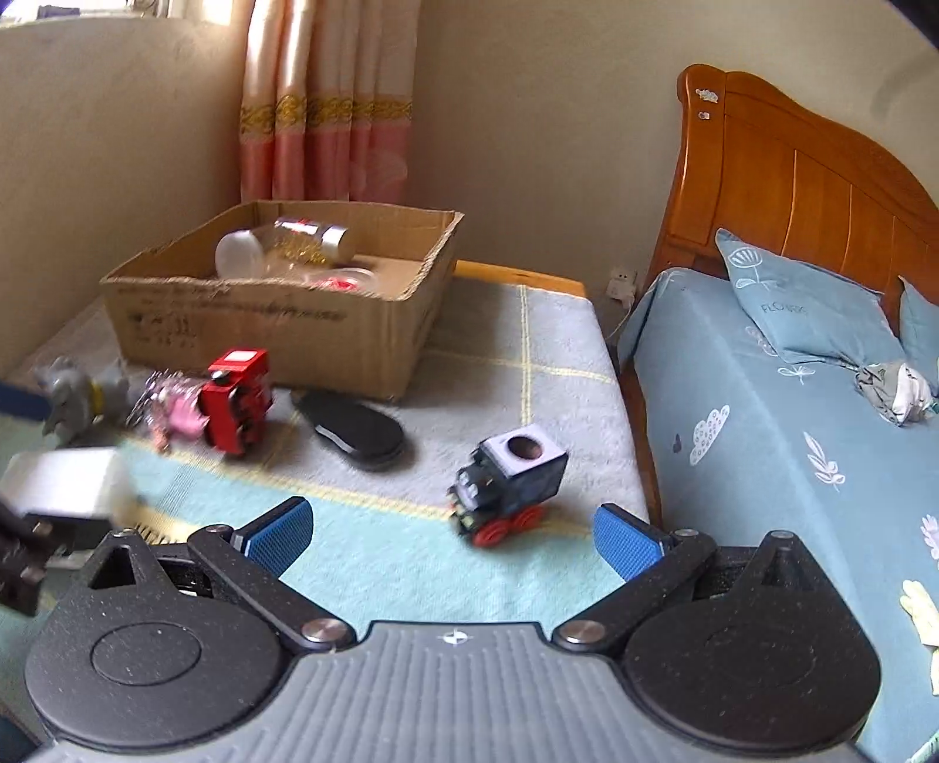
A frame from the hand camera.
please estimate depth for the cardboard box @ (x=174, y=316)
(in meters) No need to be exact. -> I'd estimate 0.26 meters.
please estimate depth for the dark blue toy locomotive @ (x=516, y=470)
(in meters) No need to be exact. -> I'd estimate 0.19 meters.
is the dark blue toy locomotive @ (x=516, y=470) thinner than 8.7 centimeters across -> Yes.
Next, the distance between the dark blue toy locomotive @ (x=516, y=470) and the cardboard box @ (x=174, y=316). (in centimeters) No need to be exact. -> The distance is about 25 centimeters.
